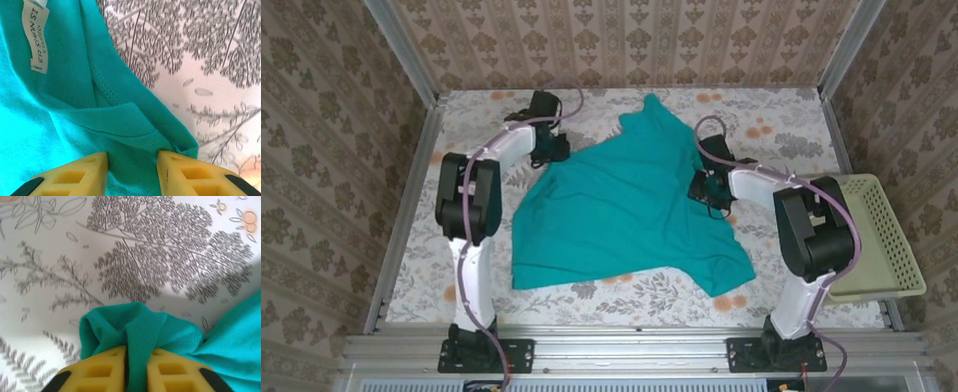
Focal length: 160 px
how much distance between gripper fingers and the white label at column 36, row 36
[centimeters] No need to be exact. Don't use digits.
nine centimetres
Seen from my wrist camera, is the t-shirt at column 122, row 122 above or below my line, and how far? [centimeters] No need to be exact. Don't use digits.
up two centimetres
